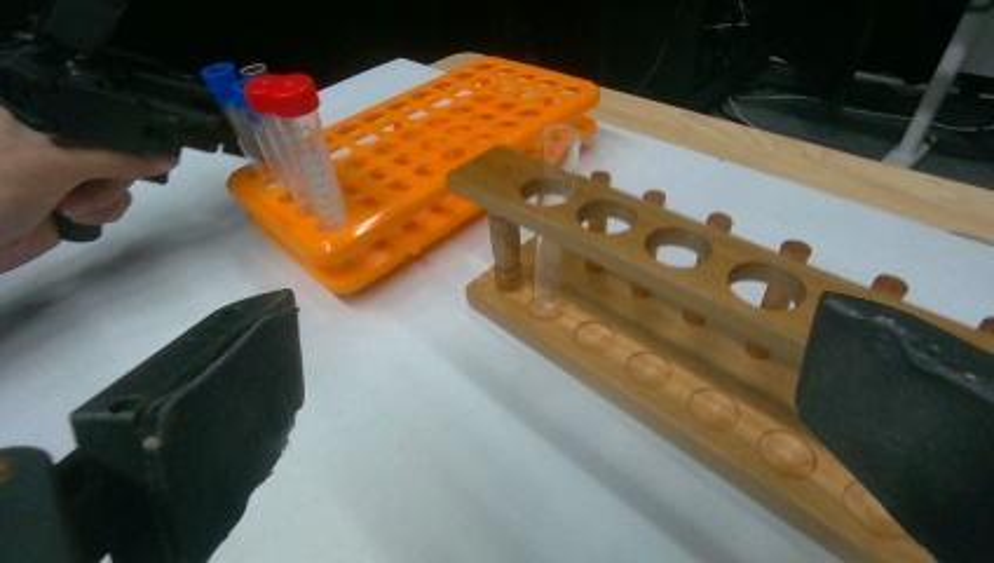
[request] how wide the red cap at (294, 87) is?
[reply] 0.7in
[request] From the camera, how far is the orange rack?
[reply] 14.4in
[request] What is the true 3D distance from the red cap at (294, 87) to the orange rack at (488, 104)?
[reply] 6.8in
